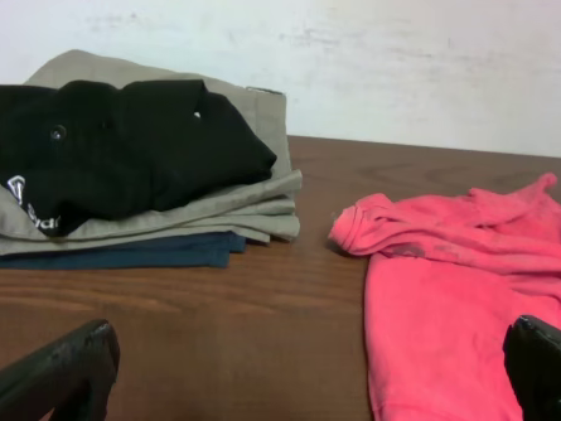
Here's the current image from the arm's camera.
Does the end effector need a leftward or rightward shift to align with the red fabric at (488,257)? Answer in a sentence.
Relative to my fingers, the red fabric at (488,257) is on my right.
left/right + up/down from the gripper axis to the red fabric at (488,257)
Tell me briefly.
Move the gripper 17.2 cm right and 15.9 cm down.
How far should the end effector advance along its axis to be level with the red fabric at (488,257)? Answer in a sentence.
The along-axis distance from the fingertips to the red fabric at (488,257) works out to 26.1 cm.
